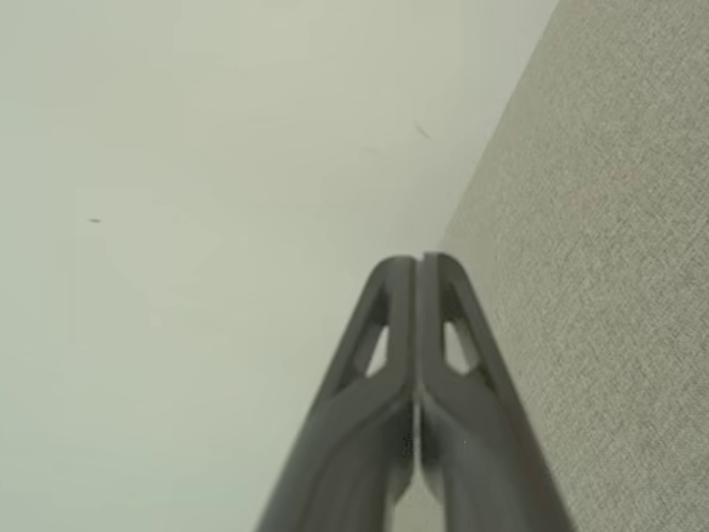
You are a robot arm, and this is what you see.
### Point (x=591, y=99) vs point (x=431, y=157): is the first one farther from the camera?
No

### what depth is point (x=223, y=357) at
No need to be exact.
About 77cm

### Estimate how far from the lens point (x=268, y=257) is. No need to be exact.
About 72cm

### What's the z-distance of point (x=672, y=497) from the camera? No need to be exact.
About 21cm

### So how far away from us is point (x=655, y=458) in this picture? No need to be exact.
About 22cm

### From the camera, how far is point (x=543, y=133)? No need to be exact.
About 39cm

